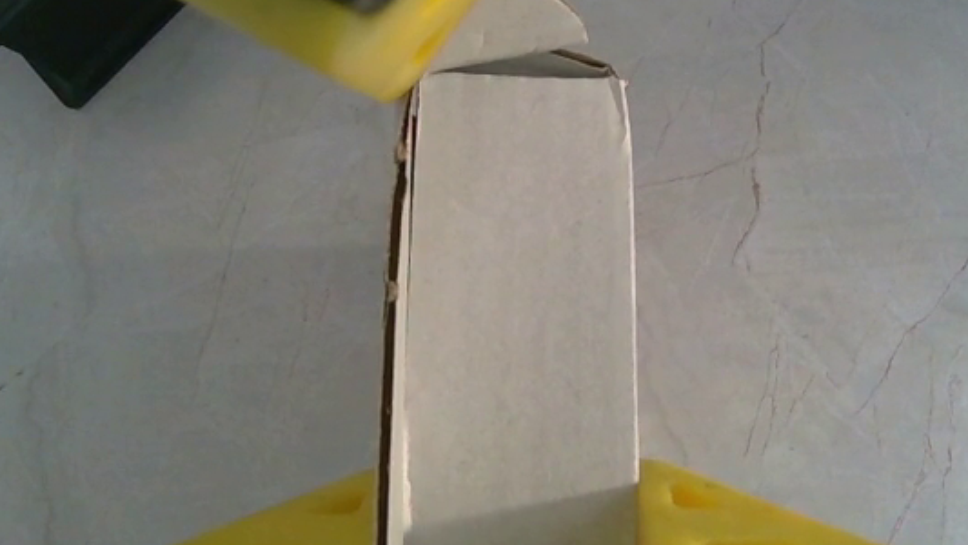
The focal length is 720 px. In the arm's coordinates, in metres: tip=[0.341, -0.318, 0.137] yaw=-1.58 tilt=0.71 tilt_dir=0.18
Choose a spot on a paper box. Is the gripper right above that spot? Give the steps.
Paper box: at (514, 344)
Where the gripper would land: (513, 506)
Gap right in the image ≈ 0.003 m
Gap up in the image ≈ 0.019 m
Image right, in the arm's axes = (cos(yaw), sin(yaw)) = (cos(-1.58), sin(-1.58)) = (-0.009, -1.000)
Image up, in the arm's axes = (-sin(yaw), cos(yaw)) = (1.000, -0.009)
Move = gap right × image right + gap up × image up = 0.003 × (-0.009, -1.000) + 0.019 × (1.000, -0.009) = (0.019, -0.003) m
New position = tip + move = (0.341, -0.318) + (0.019, -0.003) = (0.360, -0.321) m
Distance to move = √(0.019² + (-0.003)²) = 0.019 m
Lined up (within 0.02 m)? 0.019 < 0.02, so yes
